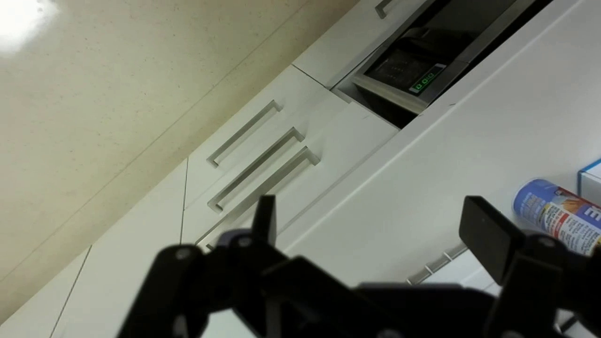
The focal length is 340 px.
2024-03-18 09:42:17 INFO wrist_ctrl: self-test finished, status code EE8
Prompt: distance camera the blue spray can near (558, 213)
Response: Approx. 43.4cm

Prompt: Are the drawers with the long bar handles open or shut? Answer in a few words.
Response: They are shut.

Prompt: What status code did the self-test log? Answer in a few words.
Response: Status code EE8

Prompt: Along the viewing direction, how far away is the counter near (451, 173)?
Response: Approx. 46.7cm

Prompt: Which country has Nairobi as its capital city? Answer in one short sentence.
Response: Nairobi is the capital of Kenya.

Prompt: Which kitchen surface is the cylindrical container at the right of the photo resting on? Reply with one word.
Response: Counter

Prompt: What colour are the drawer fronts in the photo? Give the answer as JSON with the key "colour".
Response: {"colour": "white"}

